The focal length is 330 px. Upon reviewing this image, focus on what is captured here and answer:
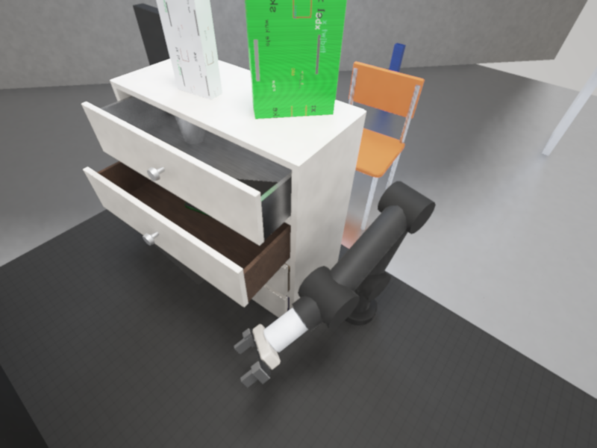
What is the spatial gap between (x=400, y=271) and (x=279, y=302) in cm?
123.2

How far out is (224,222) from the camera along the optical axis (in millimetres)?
622

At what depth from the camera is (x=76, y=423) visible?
0.758 m

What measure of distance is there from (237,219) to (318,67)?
31.0 cm

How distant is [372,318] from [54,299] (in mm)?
954

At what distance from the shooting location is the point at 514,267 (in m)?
1.964

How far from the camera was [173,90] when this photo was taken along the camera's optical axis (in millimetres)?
715

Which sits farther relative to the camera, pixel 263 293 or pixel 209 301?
pixel 209 301

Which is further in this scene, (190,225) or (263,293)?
(263,293)

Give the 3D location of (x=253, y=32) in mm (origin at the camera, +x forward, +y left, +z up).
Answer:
(529, 73, 311)

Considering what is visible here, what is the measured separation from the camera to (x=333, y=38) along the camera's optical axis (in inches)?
21.90

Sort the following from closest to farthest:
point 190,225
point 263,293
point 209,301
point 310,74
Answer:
point 310,74, point 190,225, point 263,293, point 209,301

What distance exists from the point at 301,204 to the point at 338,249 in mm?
401

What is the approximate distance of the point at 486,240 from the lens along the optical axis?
211.3 cm

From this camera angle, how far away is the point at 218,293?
3.308ft

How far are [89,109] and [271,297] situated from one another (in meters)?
0.611

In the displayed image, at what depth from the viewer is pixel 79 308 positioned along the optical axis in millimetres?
961

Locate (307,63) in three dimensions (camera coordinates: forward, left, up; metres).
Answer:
(0.578, -0.015, 0.286)

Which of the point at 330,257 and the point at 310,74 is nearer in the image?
the point at 310,74

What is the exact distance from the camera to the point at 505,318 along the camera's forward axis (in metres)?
1.728

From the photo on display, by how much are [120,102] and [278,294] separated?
599 millimetres

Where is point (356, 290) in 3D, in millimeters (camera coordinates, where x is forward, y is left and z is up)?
(874, -155, -180)

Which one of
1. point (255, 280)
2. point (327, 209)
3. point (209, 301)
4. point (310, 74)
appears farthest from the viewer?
point (209, 301)
